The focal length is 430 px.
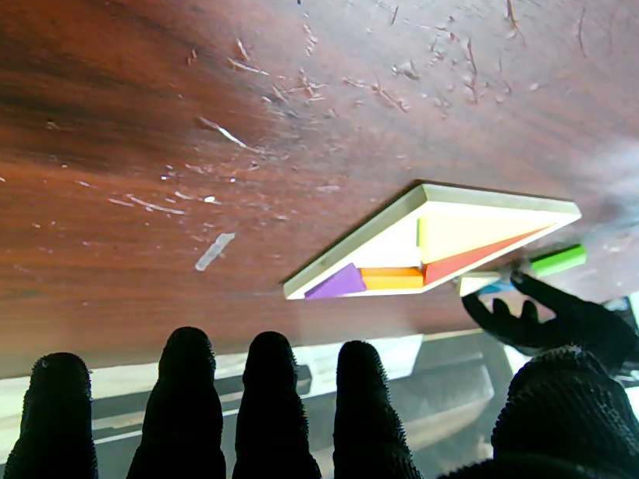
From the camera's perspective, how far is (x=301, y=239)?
279 millimetres

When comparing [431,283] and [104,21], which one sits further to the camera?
[431,283]

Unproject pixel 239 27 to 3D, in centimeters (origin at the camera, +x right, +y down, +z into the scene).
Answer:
(-2.3, -6.0, 12.2)

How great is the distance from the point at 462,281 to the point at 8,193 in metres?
0.423

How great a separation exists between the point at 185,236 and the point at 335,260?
112mm

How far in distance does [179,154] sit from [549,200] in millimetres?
258

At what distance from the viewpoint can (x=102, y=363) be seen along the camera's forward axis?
0.490 meters

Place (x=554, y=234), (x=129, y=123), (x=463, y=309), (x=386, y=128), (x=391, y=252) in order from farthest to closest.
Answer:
1. (x=463, y=309)
2. (x=554, y=234)
3. (x=391, y=252)
4. (x=386, y=128)
5. (x=129, y=123)

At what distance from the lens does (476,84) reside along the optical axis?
0.176m

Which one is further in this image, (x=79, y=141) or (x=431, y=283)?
(x=431, y=283)

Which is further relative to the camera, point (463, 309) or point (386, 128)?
point (463, 309)

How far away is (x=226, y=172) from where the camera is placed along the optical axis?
0.612 ft

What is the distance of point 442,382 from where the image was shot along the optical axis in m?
0.915

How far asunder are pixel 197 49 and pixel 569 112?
17.5 cm

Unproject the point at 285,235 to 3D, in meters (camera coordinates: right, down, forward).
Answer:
(-0.022, -0.003, 0.267)

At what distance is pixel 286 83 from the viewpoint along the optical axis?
5.80 inches

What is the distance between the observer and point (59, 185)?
0.163 metres

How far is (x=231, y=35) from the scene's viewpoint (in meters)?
0.123

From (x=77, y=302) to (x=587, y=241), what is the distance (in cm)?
46.5

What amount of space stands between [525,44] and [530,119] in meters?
0.057

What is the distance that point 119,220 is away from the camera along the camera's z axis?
200mm

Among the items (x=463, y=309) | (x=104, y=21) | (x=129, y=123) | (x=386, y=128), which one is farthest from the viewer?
(x=463, y=309)

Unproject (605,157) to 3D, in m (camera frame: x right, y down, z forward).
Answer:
(0.166, -0.047, 0.273)
